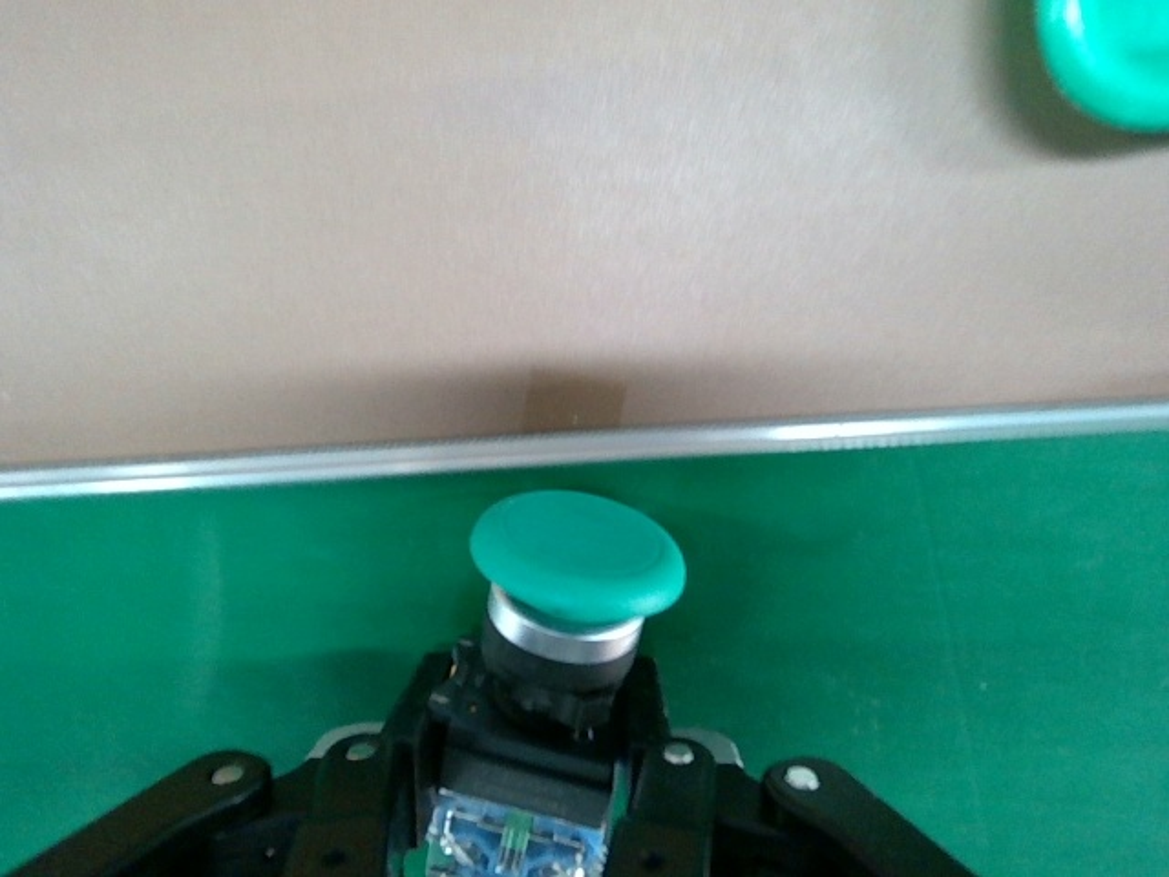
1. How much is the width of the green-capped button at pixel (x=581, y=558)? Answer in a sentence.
That'd be about 4.0 cm.
